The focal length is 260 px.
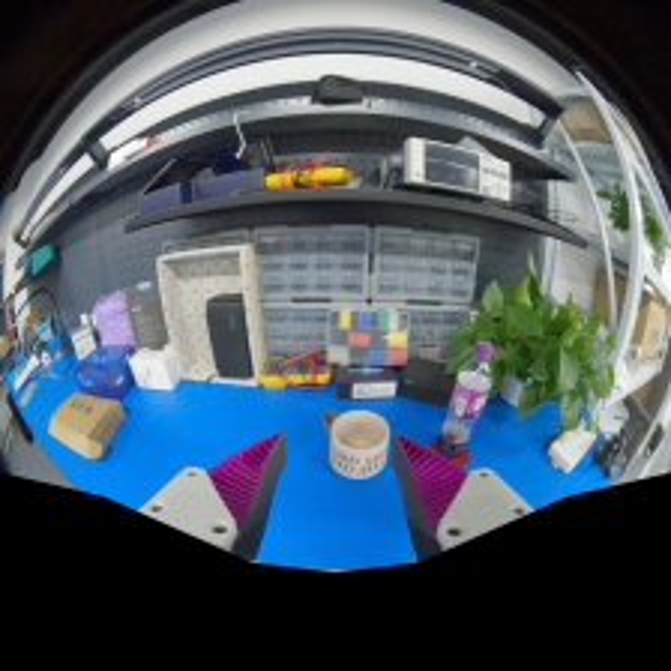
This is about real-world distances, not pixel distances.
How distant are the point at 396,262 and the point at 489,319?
254 mm

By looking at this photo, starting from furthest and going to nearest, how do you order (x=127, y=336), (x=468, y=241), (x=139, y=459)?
(x=127, y=336)
(x=468, y=241)
(x=139, y=459)

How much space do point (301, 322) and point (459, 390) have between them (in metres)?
0.432

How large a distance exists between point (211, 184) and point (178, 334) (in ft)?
1.309

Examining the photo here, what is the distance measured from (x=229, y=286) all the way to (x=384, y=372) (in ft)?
1.438

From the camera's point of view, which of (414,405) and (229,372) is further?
(229,372)

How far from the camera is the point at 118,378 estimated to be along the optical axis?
1.729 ft

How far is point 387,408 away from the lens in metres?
0.569

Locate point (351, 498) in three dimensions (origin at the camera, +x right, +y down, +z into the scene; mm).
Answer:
(25, 264, 362)

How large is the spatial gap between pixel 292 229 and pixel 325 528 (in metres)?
0.594

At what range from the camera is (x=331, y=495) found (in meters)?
0.367

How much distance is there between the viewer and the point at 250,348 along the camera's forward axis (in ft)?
1.988

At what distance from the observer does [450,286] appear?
0.617 m

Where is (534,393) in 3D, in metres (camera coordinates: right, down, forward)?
(0.374, 0.112, 0.377)

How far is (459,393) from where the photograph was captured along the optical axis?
0.364 meters

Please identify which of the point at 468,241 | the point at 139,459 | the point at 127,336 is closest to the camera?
the point at 139,459

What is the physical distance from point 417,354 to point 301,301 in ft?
1.147

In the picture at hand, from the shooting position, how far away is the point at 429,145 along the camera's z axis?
0.321 meters

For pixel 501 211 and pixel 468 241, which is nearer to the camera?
pixel 501 211

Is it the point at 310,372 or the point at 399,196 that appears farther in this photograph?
the point at 310,372

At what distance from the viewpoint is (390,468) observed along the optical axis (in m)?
0.416

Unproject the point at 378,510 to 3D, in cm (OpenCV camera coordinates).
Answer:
(6.7, 27.5, 33.8)

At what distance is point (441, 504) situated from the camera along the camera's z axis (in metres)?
0.077
